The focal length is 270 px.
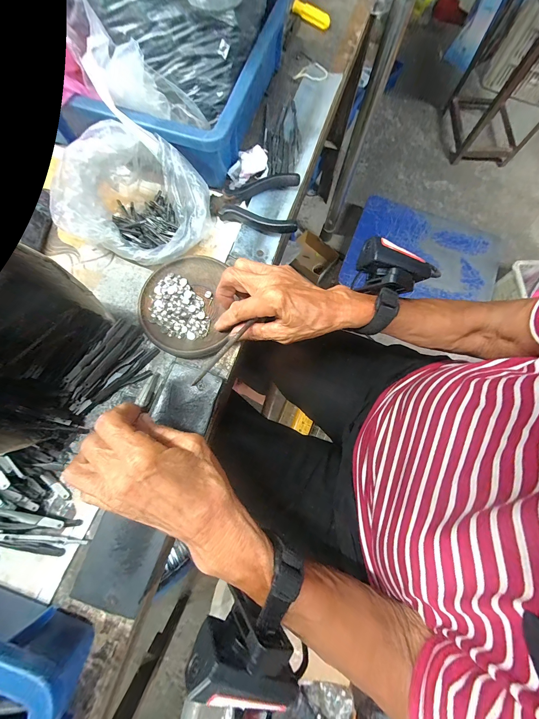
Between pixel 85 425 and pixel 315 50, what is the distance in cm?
60.7

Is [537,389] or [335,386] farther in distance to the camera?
[335,386]

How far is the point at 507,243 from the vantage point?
1.122 metres

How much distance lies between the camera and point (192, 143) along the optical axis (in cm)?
27.7

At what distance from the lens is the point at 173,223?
1.031 feet

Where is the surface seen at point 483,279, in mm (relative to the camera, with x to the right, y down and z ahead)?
(722, -269, 912)

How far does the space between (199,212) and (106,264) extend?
0.415 ft

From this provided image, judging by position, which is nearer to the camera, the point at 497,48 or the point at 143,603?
the point at 143,603

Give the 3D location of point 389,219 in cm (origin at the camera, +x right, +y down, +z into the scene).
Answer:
(43.5, -51.0, 98.2)

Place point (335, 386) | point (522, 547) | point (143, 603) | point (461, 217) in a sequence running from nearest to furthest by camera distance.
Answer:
point (522, 547)
point (143, 603)
point (335, 386)
point (461, 217)

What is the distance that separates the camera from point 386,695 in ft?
0.612

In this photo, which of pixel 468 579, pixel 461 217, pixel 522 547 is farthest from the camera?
pixel 461 217

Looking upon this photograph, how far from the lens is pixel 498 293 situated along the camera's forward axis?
89.1 centimetres

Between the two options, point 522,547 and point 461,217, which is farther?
point 461,217

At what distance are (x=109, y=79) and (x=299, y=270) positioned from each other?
2.637 ft

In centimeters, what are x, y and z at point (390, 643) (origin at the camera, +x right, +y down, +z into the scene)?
(8.9, 20.9, 19.9)

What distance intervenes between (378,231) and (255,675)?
1119 mm

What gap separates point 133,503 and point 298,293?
0.205 metres

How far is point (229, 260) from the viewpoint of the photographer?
1.060 feet

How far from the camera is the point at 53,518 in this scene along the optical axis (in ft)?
0.790

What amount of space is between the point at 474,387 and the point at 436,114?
1636mm

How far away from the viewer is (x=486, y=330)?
29.4 centimetres

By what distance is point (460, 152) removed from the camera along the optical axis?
3.922 feet
